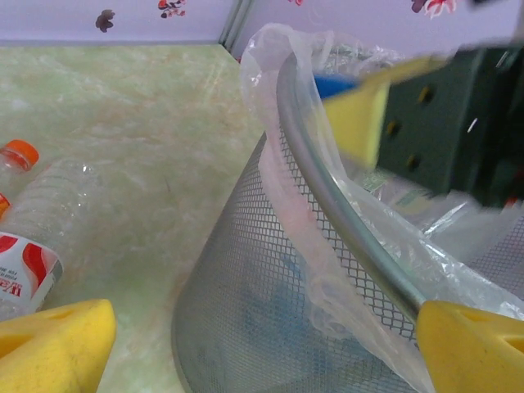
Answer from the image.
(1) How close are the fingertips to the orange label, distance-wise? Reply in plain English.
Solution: The orange label lies roughly 0.303 meters from the fingertips.
